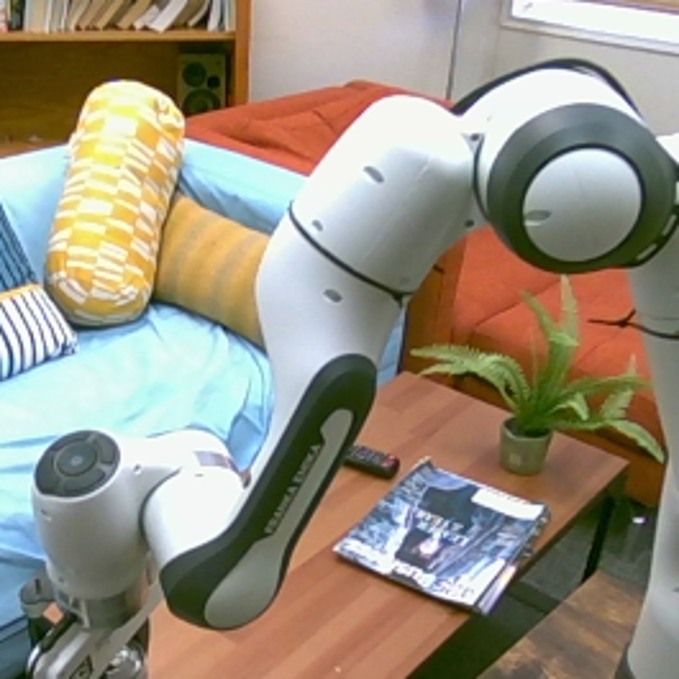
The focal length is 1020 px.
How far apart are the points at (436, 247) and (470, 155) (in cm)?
6.5
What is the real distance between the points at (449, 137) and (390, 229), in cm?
7.0
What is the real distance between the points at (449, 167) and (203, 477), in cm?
30.7
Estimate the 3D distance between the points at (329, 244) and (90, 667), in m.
0.45
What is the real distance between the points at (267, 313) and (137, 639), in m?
0.40
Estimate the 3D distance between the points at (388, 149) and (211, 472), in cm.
29.4
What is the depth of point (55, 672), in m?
0.89
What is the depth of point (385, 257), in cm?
70.3
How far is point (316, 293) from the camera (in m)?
0.73
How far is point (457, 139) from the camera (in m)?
0.68
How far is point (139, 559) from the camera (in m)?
0.88
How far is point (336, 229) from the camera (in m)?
0.70
